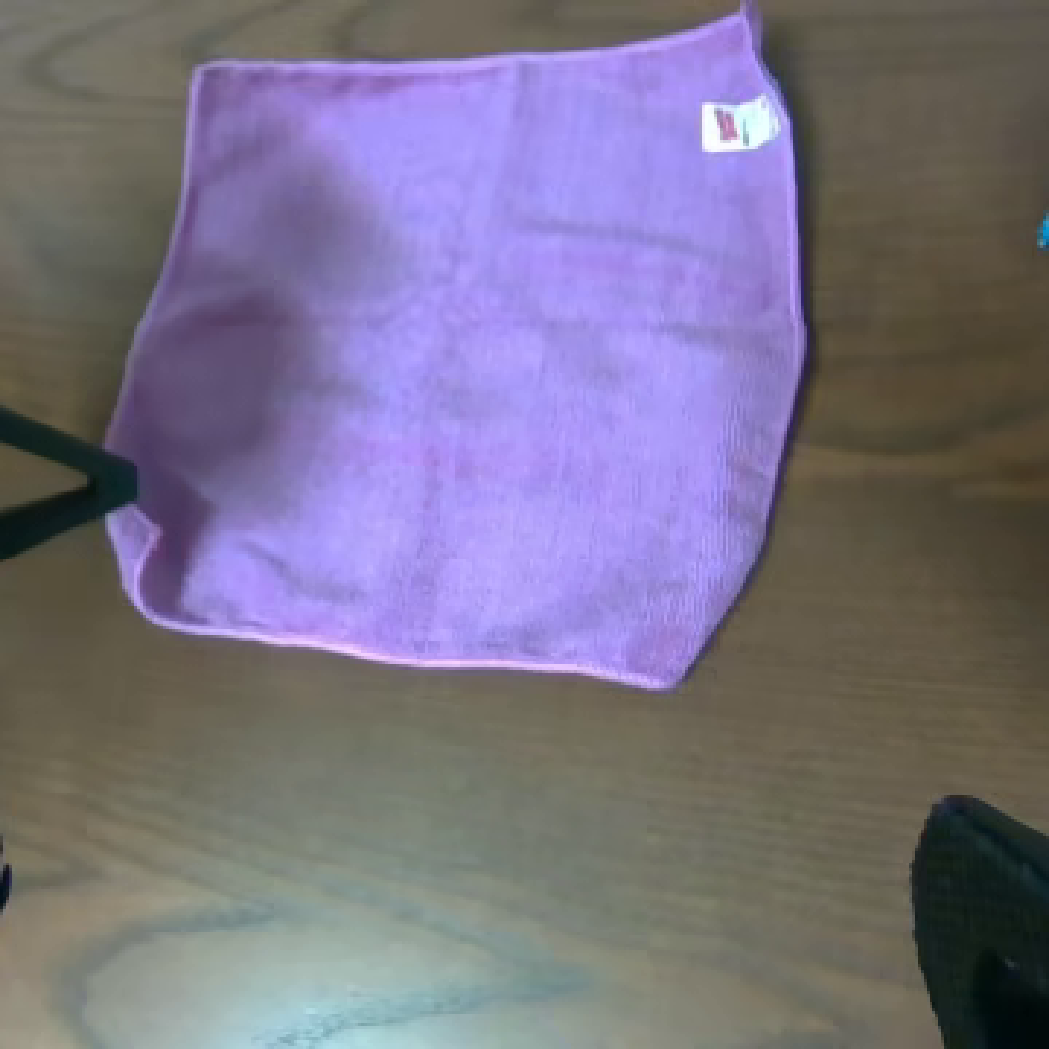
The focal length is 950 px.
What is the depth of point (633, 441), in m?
0.365
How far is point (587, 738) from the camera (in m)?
0.337
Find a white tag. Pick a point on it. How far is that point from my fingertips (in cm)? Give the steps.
Where the fingertips would meet: at (450, 867), depth ~ 9.5 cm
White tag: at (735, 126), depth ~ 39.8 cm
Forward = object depth - fingertip depth = 39.8 - 9.5 = 30.3 cm
Right of the fingertips ~ 12.0 cm
Down from the fingertips ~ -20.1 cm
Straight-line distance = sqrt(forward**2 + right**2 + down**2) = sqrt(30.3**2 + 12.0**2 + (-20.1)**2) = 38.3 cm
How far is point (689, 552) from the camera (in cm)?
34.3
